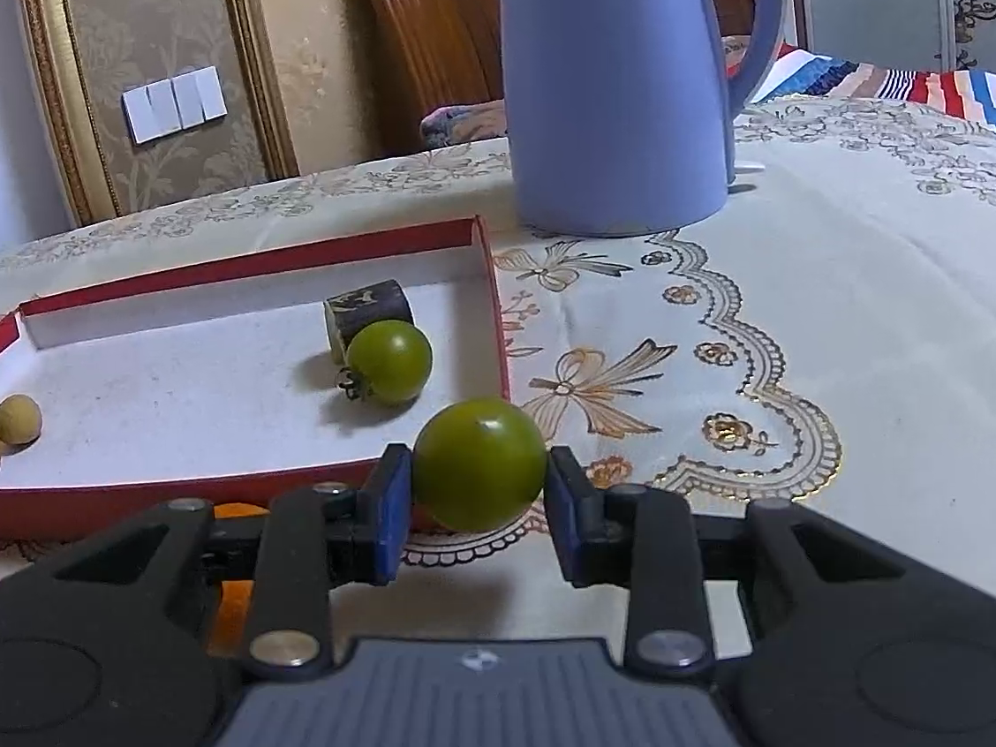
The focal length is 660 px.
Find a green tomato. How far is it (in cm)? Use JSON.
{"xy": [479, 458], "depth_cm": 12.9}
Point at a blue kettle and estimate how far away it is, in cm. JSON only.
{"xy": [621, 95], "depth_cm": 36.8}
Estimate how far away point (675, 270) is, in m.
0.335
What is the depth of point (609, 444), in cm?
22.2
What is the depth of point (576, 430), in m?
0.234
